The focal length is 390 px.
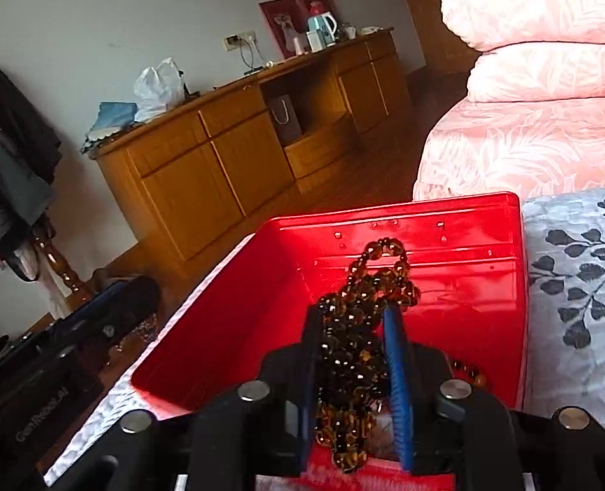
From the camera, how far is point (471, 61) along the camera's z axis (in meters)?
3.32

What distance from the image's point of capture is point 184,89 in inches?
66.98

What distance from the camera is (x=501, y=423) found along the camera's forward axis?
63 millimetres

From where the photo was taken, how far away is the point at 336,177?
2116mm

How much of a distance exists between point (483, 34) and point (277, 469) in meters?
0.95

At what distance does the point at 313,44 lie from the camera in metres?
2.19

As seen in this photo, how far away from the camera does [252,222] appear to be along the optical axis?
1.85 metres

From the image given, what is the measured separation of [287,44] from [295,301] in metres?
2.56

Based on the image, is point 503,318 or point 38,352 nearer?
point 38,352

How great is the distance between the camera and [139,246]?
1.93 m

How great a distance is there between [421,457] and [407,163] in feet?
6.62

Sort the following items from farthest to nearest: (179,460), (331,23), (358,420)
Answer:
1. (331,23)
2. (358,420)
3. (179,460)

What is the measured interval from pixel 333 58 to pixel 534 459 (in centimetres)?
242.0

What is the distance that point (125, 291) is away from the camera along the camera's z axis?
0.17 metres

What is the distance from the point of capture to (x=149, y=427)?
0.225 ft

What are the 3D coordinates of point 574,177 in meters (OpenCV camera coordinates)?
(0.490, -0.118, 0.576)

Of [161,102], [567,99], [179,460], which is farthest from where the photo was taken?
[161,102]

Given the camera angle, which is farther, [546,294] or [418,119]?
[418,119]

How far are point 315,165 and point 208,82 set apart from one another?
0.82 meters

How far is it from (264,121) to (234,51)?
72.6 cm

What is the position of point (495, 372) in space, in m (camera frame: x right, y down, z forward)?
(0.122, 0.085, 0.222)

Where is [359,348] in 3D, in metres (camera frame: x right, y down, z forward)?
(0.017, 0.031, 0.114)
